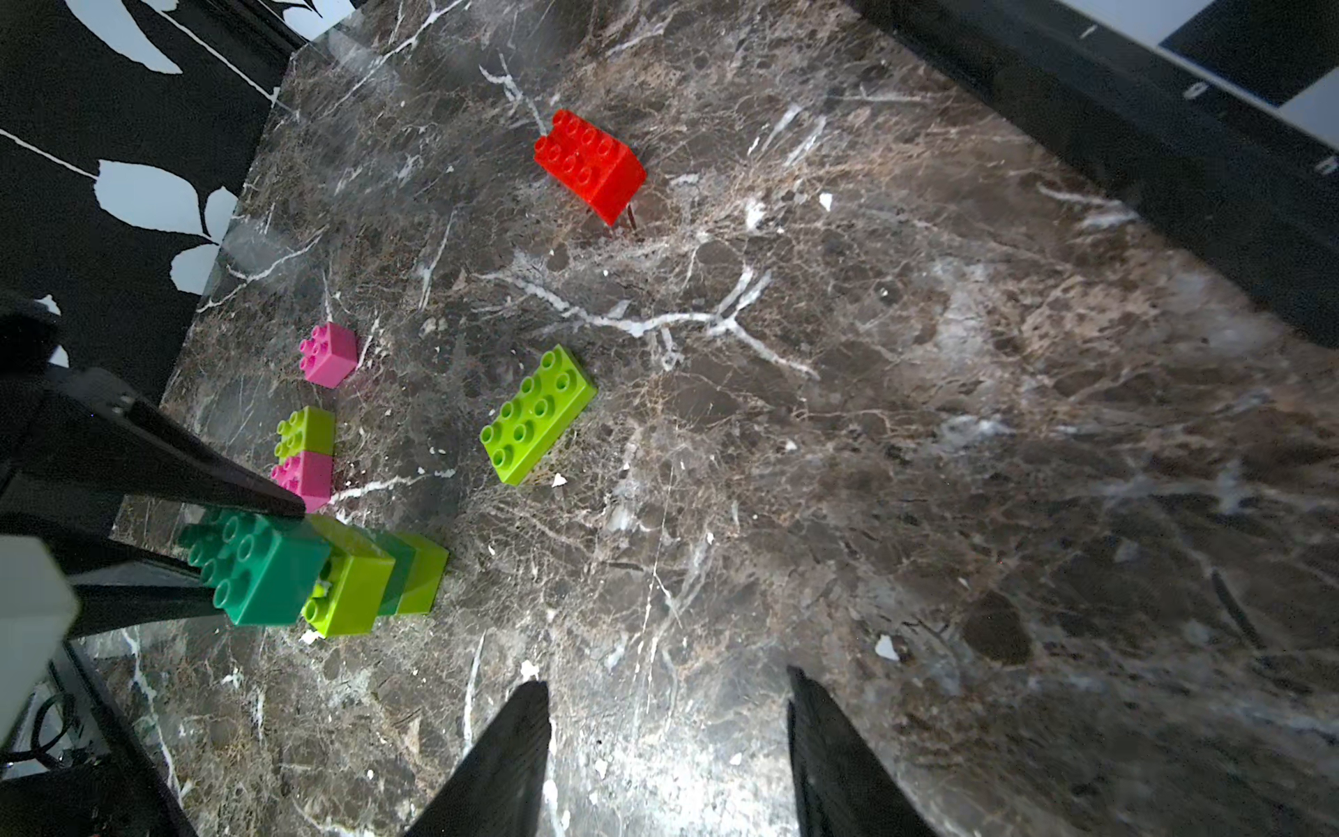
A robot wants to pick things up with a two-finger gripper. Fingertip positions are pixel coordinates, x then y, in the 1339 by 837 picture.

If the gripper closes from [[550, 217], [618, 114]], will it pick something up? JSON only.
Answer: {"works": true}

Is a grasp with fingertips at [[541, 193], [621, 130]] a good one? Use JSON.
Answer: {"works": true}

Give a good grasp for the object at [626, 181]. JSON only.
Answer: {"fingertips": [[561, 213], [621, 128]]}

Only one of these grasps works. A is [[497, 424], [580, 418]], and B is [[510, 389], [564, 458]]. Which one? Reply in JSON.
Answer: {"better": "B", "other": "slips"}

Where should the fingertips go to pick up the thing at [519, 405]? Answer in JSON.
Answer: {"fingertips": [[514, 361], [576, 474]]}

